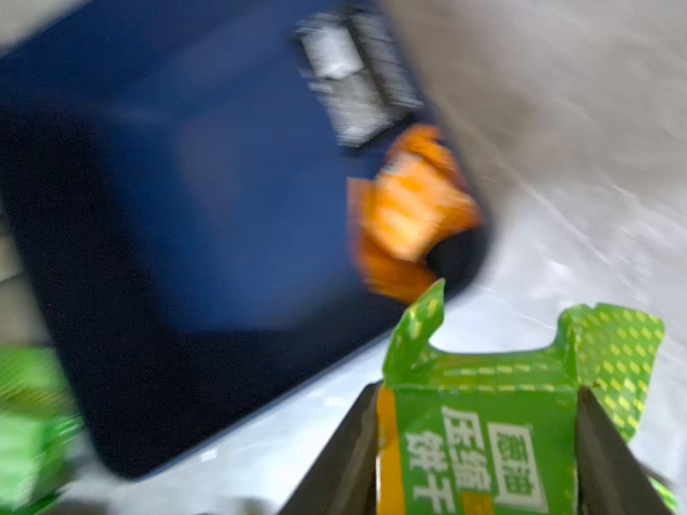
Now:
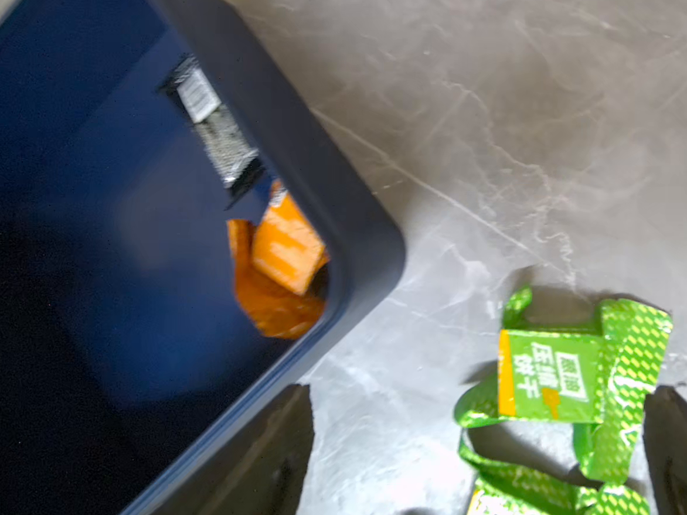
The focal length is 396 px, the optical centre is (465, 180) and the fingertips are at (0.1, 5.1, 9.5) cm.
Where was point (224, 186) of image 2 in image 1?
[337, 144]
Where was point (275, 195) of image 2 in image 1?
[390, 164]
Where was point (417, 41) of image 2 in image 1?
[544, 57]
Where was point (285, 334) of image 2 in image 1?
[394, 294]
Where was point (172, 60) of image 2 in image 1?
[303, 12]
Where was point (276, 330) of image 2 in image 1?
[384, 288]
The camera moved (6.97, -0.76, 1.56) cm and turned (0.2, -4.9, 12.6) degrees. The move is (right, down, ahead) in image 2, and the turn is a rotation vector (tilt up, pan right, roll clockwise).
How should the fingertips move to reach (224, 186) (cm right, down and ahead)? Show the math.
Same point in image 1: (337, 144)
Lens distortion: small
Without the rotation = (337, 144) rotated by (-0.2, 4.9, -12.6) degrees = (369, 171)
Disparity in x = 369 − 224 = 145 px
Pixels from centre = 369 − 465 = -96 px
Depth = (focal length × move right − pixels from centre × move ahead) ÷ disparity = (396 × 6.97 − (-96) × 1.56) ÷ 145 = (2760.12 − (-149.76)) ÷ 145 = 2909.88 ÷ 145 = 20.1 cm
Right of the camera = (x − centre x) × depth ÷ focal length = (224 − 465) × 20.1 ÷ 396 = -12.2 cm
Down from the camera = (y − centre y) × depth ÷ focal length = (186 − 180) × 20.1 ÷ 396 = 0.3 cm
From the fingertips = (right, down, depth) − fingertips = (-12.2, 0.3, 20.1) − (0.1, 5.1, 9.5) = (-12.3, -4.8, 10.6) cm
Is that point where the fingertips would close? no
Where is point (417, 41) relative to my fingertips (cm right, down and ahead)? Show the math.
Same point in image 1: (544, 57)
Lens distortion: small
Without the rotation = (544, 57) rotated by (-0.2, 4.9, -12.6) degrees = (550, 38)
Disparity in x = 550 − 417 = 133 px
Pixels from centre = 550 − 465 = 85 px
Depth = (focal length × move right − pixels from centre × move ahead) ÷ disparity = (396 × 6.97 − 85 × 1.56) ÷ 133 = (2760.12 − 132.6) ÷ 133 = 2627.52 ÷ 133 = 19.8 cm
Right of the camera ≈ -2.4 cm
Down from the camera ≈ -6.5 cm
From the fingertips = (right, down, depth) − fingertips = (-2.4, -6.5, 19.8) − (0.1, 5.1, 9.5) = (-2.5, -11.6, 10.3) cm
Is that point where the fingertips would close? no
